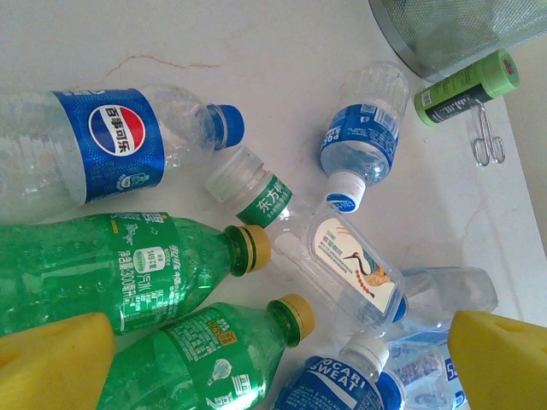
Operator: Tearing strips off a print of this image starting at its bottom, which of the blue-labelled bottle near <360, 144> or the green bottle near <145, 268> is torn away first?
Robot: the green bottle
Operator: From the camera's spot, on which side of the blue-labelled bottle near <360, 144> should I tell someone to look for the green bottle near <145, 268>, right or left?
Robot: left
Operator: Suppose a cable pulls the blue-labelled bottle near <360, 144> and the green bottle near <145, 268> toward the lens at the same speed. Does the blue-labelled bottle near <360, 144> arrive first?
Robot: no
Operator: If the box drawn around the green bottle near <145, 268> is expanded until it covers the blue-labelled bottle near <360, 144> too, which vertical edge of the box stays where it was, the right or left one?
Robot: left
Operator: Advising a photographer using on-camera flash on two matching objects: which risks being overexposed, the green bottle near <145, 268> or the blue-labelled bottle near <360, 144>?
Robot: the green bottle
Operator: Which of the blue-labelled bottle near <360, 144> or the green bottle near <145, 268> would a wiper moving downward from the image's top border reach sooner?
Robot: the blue-labelled bottle
